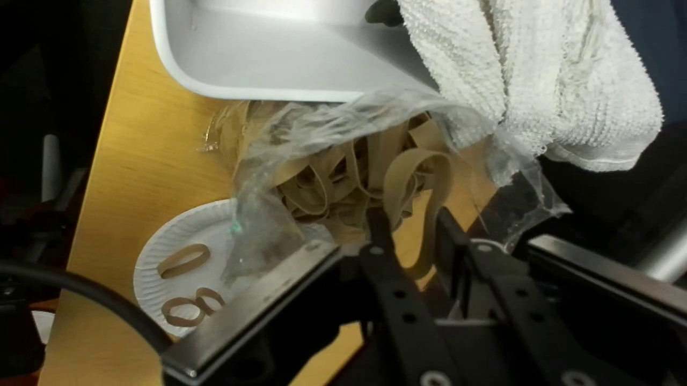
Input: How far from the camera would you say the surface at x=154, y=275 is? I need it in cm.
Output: 42.7 cm
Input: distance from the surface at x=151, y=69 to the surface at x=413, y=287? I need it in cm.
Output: 30.5 cm
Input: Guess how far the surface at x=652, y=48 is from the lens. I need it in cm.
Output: 27.6 cm
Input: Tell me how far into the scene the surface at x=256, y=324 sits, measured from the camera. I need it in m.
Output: 0.092 m
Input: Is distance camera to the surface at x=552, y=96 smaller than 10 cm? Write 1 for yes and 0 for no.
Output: 0
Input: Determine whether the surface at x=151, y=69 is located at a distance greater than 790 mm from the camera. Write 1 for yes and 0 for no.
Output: 0
